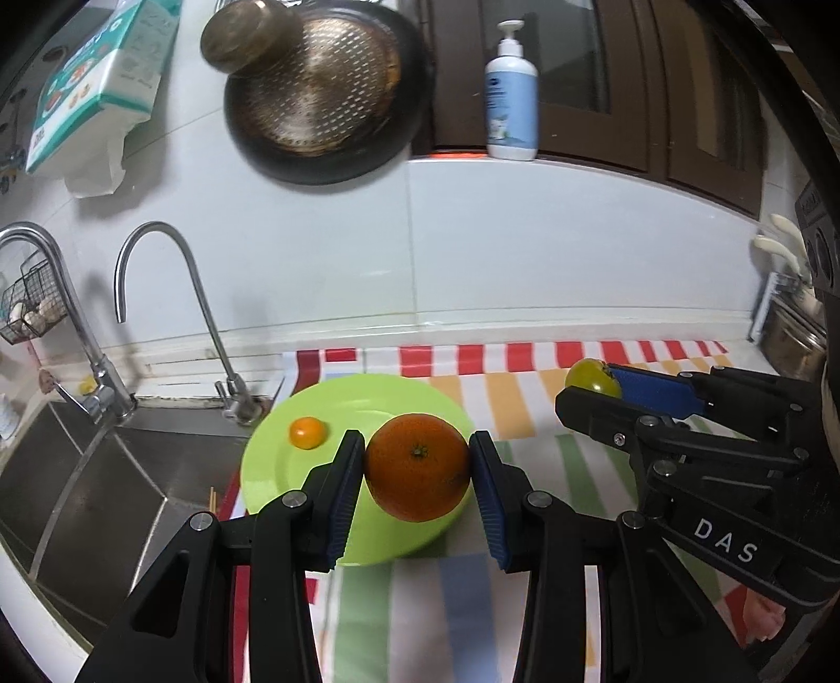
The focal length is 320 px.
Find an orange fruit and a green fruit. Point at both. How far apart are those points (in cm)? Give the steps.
Orange fruit: at (418, 456), depth ≈ 10.0 cm
Green fruit: at (590, 373), depth ≈ 13.2 cm
Offset in the image plane ≈ 8.2 cm
Depth offset = 13.2 − 10.0 = 3.2 cm
Distance = √(offset in the image plane² + depth offset²) = √(8.2² + 3.2²) = 8.8 cm
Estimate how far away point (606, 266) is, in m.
0.366
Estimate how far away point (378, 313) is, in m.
0.401
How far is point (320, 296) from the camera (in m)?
0.384
